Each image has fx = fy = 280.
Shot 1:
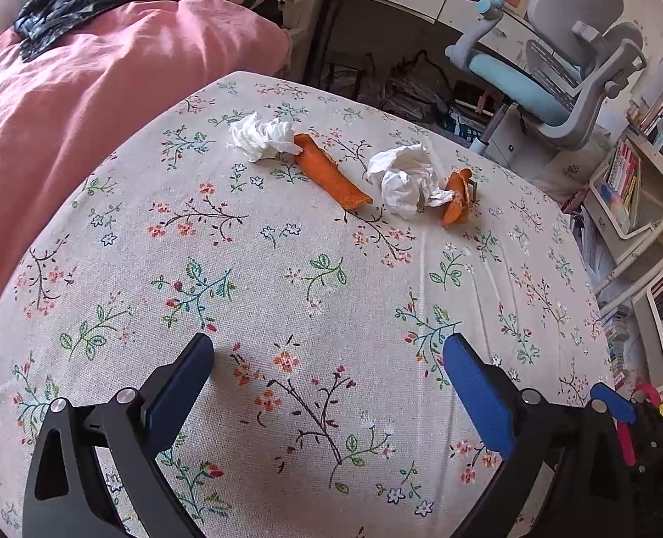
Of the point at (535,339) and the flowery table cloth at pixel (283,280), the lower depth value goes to the flowery table cloth at pixel (283,280).
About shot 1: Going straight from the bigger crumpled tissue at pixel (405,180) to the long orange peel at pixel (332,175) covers 4.9 cm.
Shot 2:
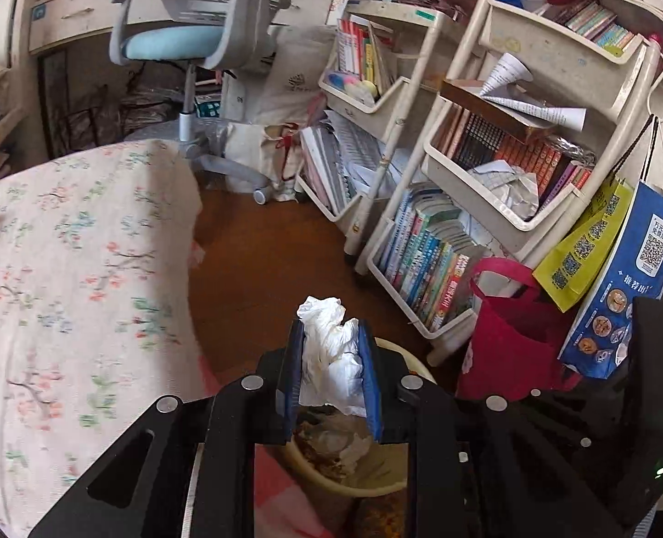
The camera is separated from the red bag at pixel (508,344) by 36.6 cm.
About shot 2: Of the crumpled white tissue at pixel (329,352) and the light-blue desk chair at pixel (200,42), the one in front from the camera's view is the crumpled white tissue.
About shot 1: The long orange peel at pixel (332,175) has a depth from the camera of 17.9 cm.
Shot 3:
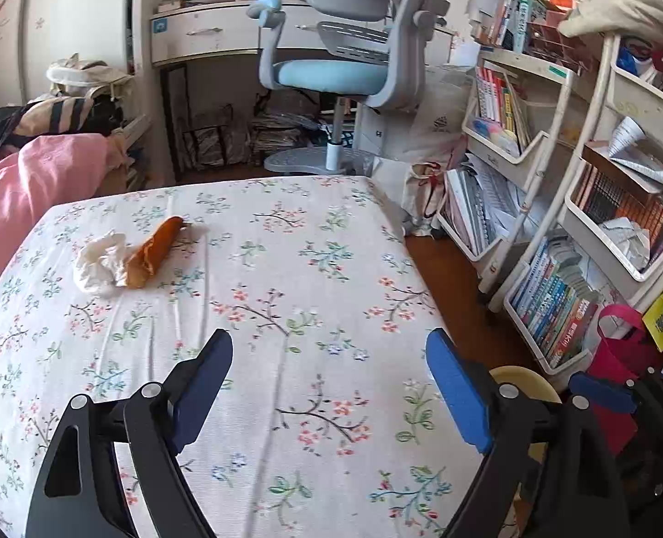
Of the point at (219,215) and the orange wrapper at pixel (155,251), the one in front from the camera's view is the orange wrapper at pixel (155,251).
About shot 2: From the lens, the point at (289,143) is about 77.9 cm away.
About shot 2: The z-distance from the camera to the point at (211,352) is 55.8 cm.
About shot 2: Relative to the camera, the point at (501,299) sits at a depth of 43.0 cm.
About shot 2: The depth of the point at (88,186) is 19.2 cm.
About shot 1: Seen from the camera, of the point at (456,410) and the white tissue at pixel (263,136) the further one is the white tissue at pixel (263,136).
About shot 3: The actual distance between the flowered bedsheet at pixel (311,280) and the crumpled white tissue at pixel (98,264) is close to 19.4 cm.
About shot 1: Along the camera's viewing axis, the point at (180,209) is 14.9 cm out.
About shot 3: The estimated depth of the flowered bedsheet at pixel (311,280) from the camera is 23.0 cm.
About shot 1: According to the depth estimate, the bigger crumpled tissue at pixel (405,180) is 17.8 cm from the camera.
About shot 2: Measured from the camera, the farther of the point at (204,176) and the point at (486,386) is the point at (204,176).
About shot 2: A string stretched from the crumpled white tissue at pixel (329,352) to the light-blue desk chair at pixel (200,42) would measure 62.5 cm.
